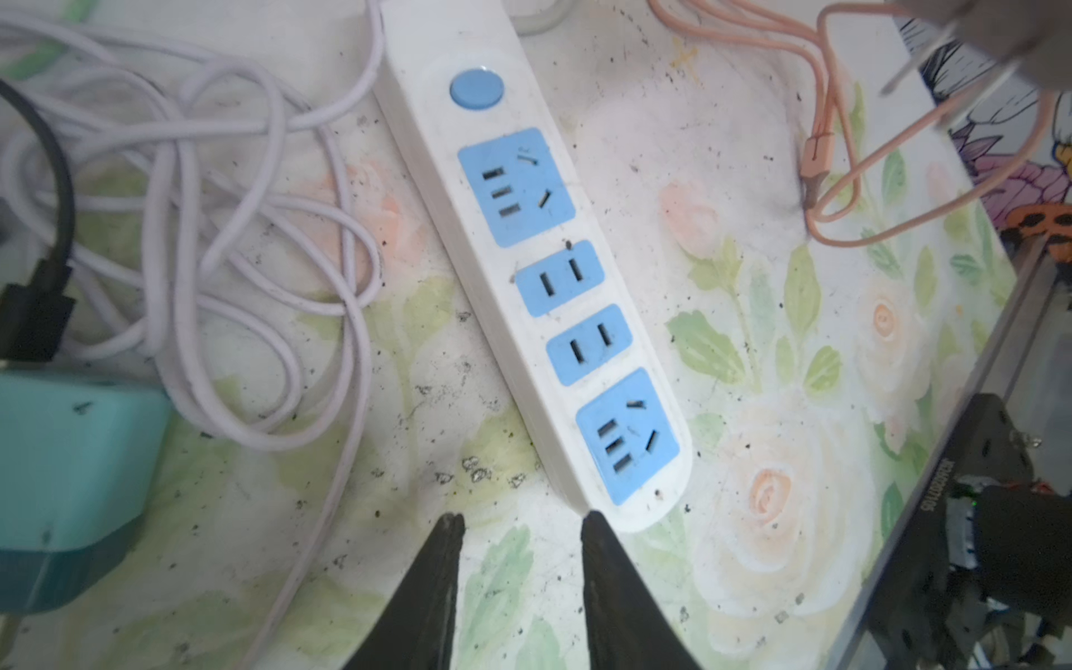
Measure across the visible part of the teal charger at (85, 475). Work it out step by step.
Actual span ≈ 4.6 cm
Edges: (85, 377), (85, 588)
Apparent span = 588 − 377 = 211 px
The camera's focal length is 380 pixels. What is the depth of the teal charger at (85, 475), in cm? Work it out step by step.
Depth = focal length × actual span / apparent span = 380 × 4.6 / 211 = 8.3 cm
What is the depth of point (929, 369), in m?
0.26
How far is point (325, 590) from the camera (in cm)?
11.9
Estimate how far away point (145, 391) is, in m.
0.09
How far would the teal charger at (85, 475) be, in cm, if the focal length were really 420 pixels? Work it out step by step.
Depth = focal length × actual span / apparent span = 420 × 4.6 / 211 = 9.2 cm
